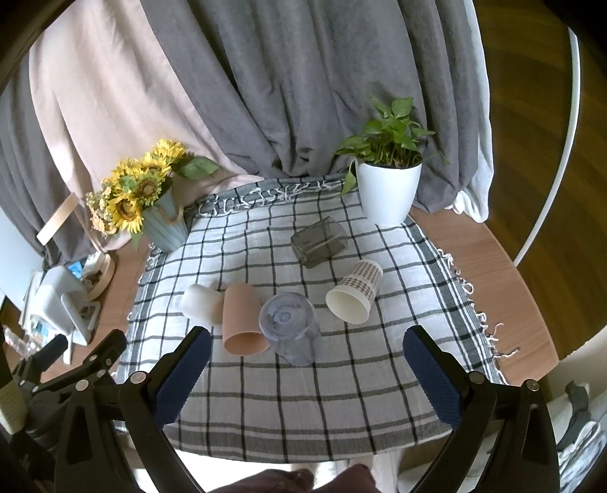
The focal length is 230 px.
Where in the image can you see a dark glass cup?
[319,241]

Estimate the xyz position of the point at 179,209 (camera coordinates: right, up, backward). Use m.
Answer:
(-0.315, 0.127, -0.508)

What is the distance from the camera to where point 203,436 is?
0.258 metres

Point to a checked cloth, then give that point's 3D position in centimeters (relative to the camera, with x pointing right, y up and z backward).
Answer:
(304,398), at (-0.4, -19.6, -29.2)

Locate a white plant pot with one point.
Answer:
(387, 190)

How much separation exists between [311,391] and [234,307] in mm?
170

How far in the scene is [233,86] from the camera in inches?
15.56

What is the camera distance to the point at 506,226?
0.391 metres

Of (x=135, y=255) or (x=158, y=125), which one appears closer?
(x=158, y=125)

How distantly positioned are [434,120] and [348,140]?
0.202 meters

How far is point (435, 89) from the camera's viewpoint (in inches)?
12.03

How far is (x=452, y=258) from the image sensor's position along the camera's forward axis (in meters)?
0.415

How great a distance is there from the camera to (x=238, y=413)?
0.930ft

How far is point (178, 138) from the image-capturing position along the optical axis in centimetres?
45.3

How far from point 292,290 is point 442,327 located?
0.884 ft

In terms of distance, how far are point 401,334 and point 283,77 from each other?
22.02 inches

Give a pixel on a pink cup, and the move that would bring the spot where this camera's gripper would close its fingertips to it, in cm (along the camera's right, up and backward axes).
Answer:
[243, 321], offset (-9.1, -4.9, -18.8)

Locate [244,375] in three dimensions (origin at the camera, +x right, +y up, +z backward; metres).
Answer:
(-0.098, -0.179, -0.325)

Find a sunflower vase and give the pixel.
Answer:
[167,224]

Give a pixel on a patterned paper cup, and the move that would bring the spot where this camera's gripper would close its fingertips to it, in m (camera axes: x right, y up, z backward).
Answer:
(355, 296), offset (0.066, -0.013, -0.187)

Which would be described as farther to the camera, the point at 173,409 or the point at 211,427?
the point at 211,427

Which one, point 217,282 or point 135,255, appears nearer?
point 217,282

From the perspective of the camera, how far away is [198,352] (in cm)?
9.1
